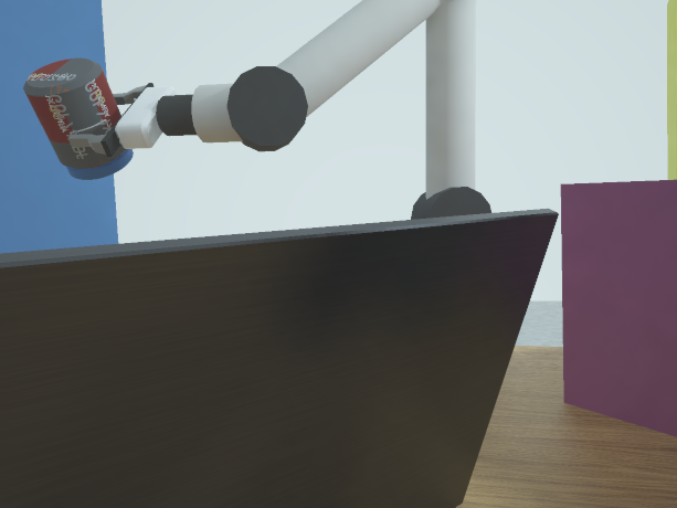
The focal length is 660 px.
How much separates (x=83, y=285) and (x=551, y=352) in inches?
29.46

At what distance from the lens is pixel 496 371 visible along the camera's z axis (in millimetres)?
394

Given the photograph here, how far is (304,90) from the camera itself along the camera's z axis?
684 mm

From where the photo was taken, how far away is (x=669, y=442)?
53.7 centimetres

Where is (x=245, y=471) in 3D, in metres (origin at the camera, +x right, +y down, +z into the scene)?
(-0.039, 0.092, 0.282)

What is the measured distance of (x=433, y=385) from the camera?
35.3 cm

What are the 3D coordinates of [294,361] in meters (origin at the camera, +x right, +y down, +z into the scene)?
(-0.018, 0.044, 0.273)

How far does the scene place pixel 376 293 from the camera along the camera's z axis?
28.9 centimetres

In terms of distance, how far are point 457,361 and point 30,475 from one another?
21.7 centimetres

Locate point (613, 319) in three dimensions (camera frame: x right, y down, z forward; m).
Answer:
(0.254, 0.061, 0.592)

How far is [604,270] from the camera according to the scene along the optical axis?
1.953 ft

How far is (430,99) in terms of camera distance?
78.7 cm

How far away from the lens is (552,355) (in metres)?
0.836

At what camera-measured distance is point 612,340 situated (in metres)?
0.595
